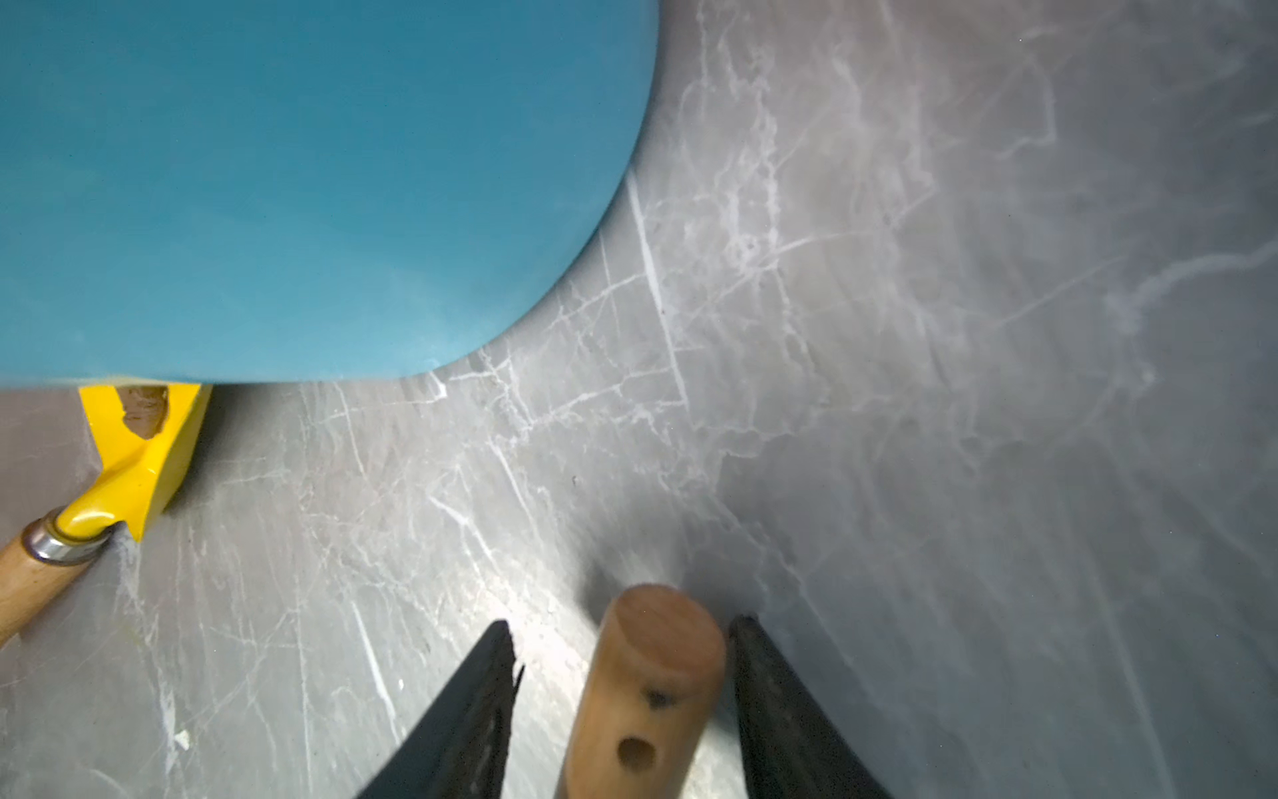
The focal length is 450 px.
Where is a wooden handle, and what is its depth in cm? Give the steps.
Pixel: (649, 697)
Opposite edges: (585, 685), (708, 719)
Span in the image = √((708 − 585)² + (719 − 685)²) = 128 px
True span ≈ 2.2 cm
Distance from the camera = focal length × true span / span in the image = 450 × 2.2 / 128 = 7.7 cm
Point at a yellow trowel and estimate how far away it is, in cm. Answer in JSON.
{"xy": [144, 420], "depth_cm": 15.3}
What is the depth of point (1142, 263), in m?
0.082
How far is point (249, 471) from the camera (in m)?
0.154
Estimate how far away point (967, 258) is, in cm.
9.1
